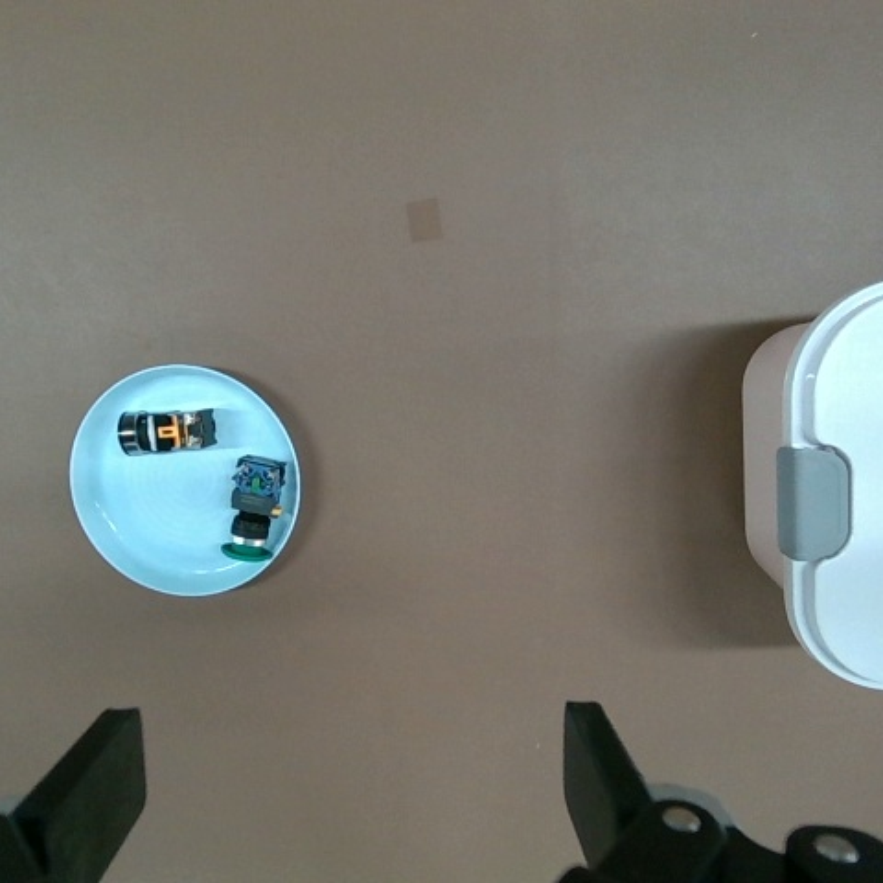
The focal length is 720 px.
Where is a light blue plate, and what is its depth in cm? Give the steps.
Location: (153, 510)
Opposite edges: (184, 366), (184, 595)
Apparent size = 595 - 366 = 229 px
Physical size ≈ 18.4 cm
Distance from the camera = focal length × physical size / apparent size = 720 × 18.4 / 229 = 57.9 cm
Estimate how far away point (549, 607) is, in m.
0.573
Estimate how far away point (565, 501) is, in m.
0.559
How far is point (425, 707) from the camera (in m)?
0.593
